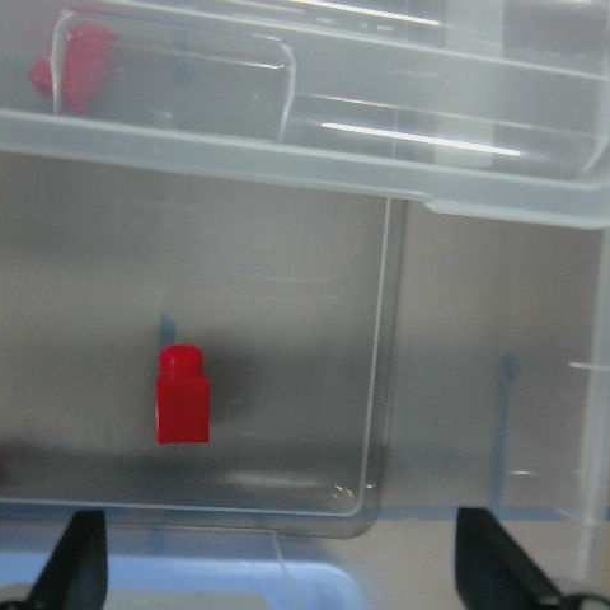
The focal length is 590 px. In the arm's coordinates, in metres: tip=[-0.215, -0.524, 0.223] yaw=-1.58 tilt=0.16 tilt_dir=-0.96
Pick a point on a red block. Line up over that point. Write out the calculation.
Red block: pixel (183, 394)
Where the gripper would land: (214, 391)
Offset right in the picture ≈ -0.020 m
Offset up in the picture ≈ 0.004 m
Picture right, in the arm's axes = (cos(yaw), sin(yaw)) = (cos(-1.58), sin(-1.58)) = (-0.009, -1.000)
Picture up, in the arm's axes = (-sin(yaw), cos(yaw)) = (1.000, -0.009)
Move = offset right × picture right + offset up × picture up = -0.020 × (-0.009, -1.000) + 0.004 × (1.000, -0.009) = (0.004, 0.020) m
Goal = tip + move = (-0.215, -0.524) + (0.004, 0.020) = (-0.211, -0.504) m
Distance to move = √(0.004² + 0.020²) = 0.02040 m
Lined up already (within 0.02 m)? 0.02040 ≥ 0.02, so no
